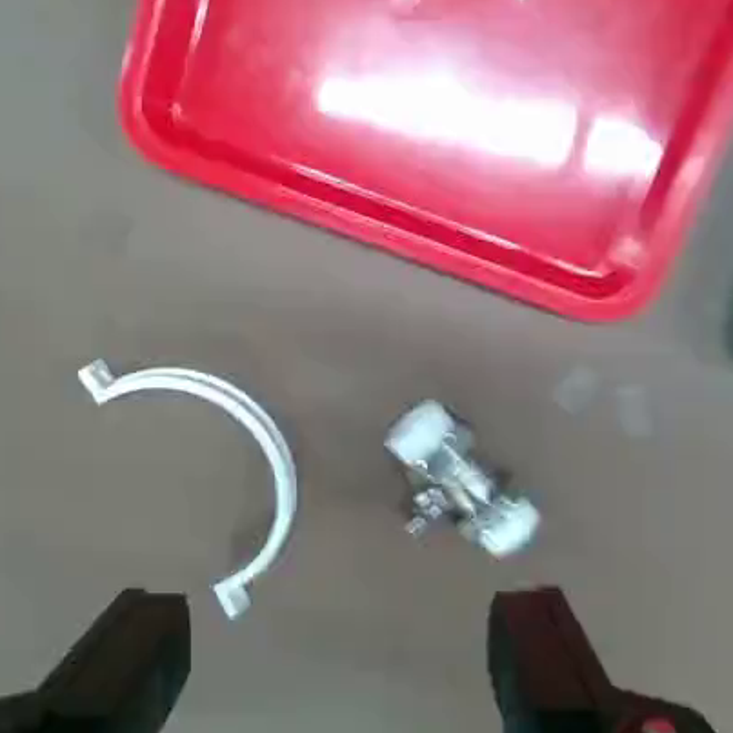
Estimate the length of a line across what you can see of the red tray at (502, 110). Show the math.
Real span ≈ 34.1 cm
Edges: (126, 128), (732, 128)
Span in the image = 732 - 126 = 606 px
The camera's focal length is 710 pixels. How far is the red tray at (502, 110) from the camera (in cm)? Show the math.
Distance from the camera = focal length · real span / span in the image = 710 · 34.1 / 606 = 40.0 cm
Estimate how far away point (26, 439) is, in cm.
48.7
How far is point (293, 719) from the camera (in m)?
0.53
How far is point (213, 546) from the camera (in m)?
0.50
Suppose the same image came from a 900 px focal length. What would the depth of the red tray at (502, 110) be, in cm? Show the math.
Distance from the camera = focal length · real span / span in the image = 900 · 34.1 / 606 = 50.6 cm
